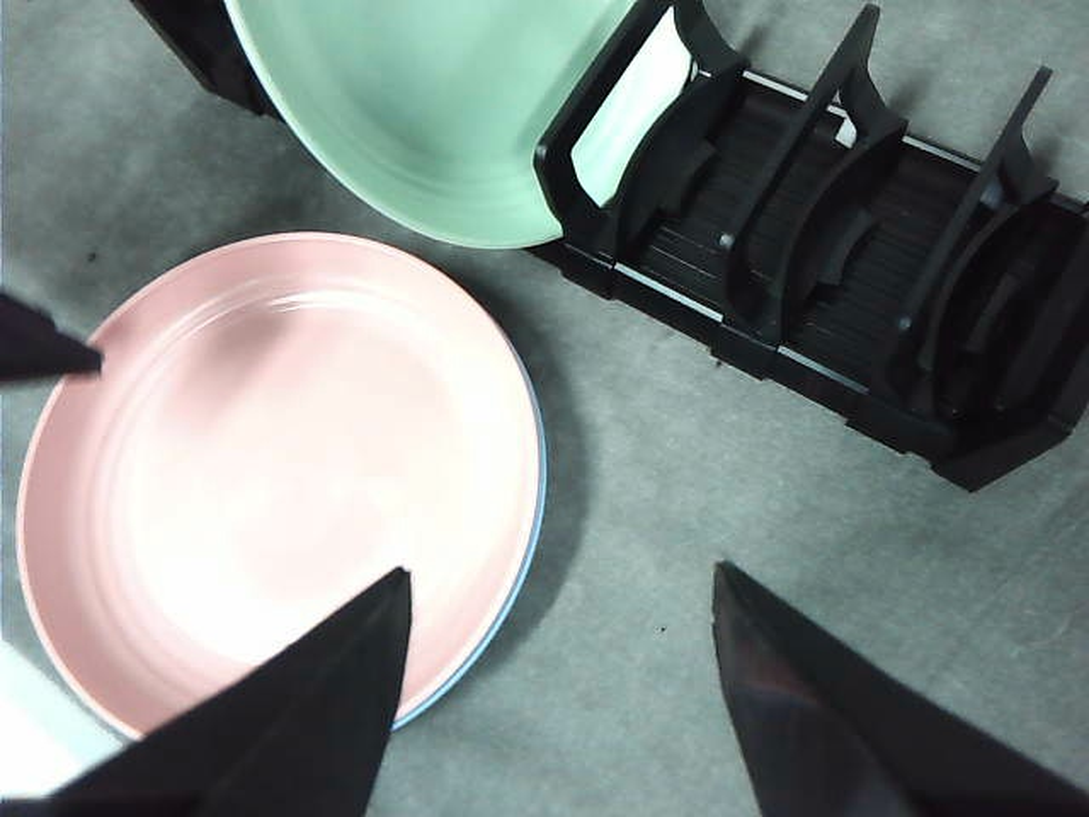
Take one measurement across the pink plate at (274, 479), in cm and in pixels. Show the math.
Actual span ≈ 20.3 cm
Edges: (21, 493), (543, 473)
Span in pixels = √((543 - 21)² + (493 - 473)²) = 522 px
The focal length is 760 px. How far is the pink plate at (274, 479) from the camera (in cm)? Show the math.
Depth = focal length × actual span / span in pixels = 760 × 20.3 / 522 = 29.6 cm
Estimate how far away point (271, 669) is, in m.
0.09
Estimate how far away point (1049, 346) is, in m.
0.25
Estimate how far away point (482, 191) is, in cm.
29.8
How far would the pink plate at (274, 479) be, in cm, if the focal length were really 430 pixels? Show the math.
Depth = focal length × actual span / span in pixels = 430 × 20.3 / 522 = 16.7 cm
